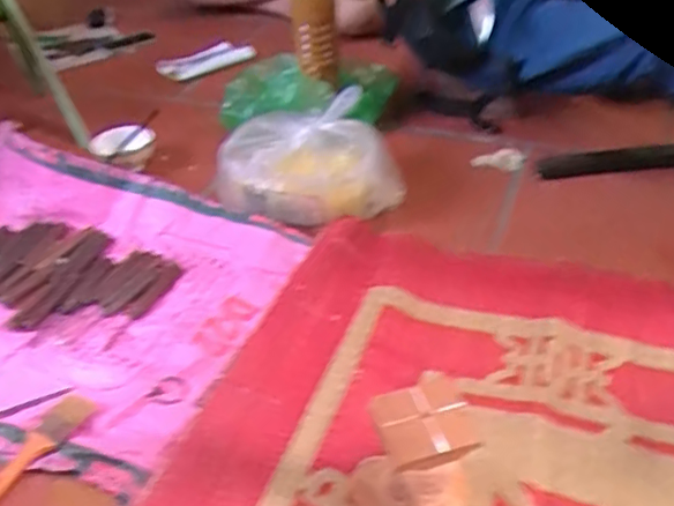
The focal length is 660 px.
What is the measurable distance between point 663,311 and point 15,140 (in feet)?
3.263

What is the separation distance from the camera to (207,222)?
1.008 m

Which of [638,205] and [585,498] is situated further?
[638,205]

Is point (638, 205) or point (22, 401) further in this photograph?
point (638, 205)

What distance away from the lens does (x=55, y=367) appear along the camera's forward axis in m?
0.832

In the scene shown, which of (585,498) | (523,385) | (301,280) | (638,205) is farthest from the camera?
(638,205)

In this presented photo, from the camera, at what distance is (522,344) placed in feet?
2.738

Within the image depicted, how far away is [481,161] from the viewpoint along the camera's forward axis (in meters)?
1.137

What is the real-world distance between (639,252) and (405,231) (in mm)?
348

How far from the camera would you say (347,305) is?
892 millimetres

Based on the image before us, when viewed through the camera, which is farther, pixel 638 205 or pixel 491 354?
pixel 638 205

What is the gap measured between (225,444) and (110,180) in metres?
0.520

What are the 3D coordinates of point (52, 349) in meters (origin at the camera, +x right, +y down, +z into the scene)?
(-0.374, 0.127, 0.861)

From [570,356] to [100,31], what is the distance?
137.0 centimetres

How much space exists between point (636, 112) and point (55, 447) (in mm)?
1111

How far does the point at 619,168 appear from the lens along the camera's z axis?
1090 mm

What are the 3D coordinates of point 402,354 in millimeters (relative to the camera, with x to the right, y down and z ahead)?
(81, 125, 814)

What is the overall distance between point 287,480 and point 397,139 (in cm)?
65.2

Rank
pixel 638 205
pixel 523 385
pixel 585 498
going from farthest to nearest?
pixel 638 205 → pixel 523 385 → pixel 585 498

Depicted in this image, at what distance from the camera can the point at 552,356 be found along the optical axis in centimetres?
80.5

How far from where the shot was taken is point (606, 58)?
1007 millimetres

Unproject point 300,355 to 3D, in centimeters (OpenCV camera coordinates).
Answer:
(-4.5, 12.8, 82.0)

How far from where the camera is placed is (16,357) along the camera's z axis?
85.0cm
